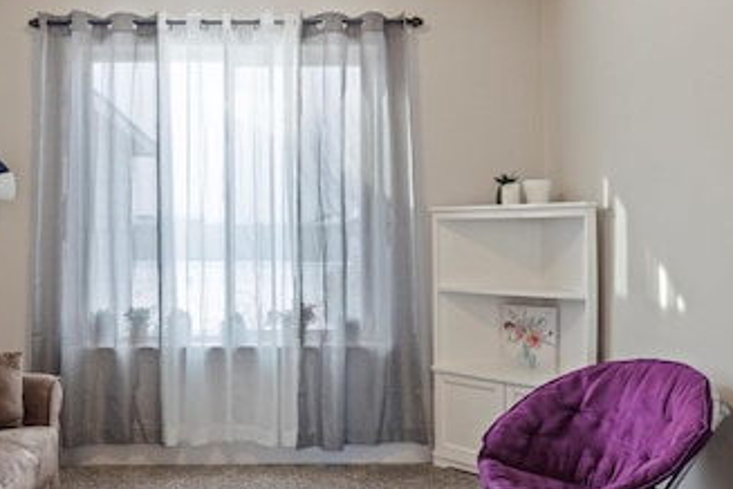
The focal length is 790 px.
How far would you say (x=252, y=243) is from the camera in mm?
3918

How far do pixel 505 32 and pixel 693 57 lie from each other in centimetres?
147

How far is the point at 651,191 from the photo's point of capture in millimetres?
3166

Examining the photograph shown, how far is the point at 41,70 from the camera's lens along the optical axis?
3.80 m

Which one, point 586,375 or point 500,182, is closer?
point 586,375

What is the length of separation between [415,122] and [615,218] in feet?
3.66

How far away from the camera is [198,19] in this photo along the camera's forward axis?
3.89 m

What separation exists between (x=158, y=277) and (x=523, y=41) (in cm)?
223

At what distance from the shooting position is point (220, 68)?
12.8 ft

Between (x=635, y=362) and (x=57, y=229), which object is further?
(x=57, y=229)

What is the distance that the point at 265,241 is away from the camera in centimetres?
393

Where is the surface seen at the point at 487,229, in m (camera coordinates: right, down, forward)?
(0.59, -0.07, 4.10)

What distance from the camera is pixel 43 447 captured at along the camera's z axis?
2945mm

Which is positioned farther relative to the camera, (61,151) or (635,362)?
(61,151)

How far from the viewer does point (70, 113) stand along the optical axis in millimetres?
3773

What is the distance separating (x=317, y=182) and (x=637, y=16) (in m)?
1.57

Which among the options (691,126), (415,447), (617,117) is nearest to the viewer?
(691,126)

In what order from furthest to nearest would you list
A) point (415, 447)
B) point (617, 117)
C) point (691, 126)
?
point (415, 447) → point (617, 117) → point (691, 126)

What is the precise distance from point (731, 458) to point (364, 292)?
5.95 feet

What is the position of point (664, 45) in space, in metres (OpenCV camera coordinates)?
(1.07, -0.72, 3.07)

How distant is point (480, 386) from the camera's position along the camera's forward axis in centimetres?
389

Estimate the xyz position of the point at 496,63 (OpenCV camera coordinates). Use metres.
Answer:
(0.65, -0.93, 4.21)

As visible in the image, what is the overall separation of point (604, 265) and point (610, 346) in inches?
13.6
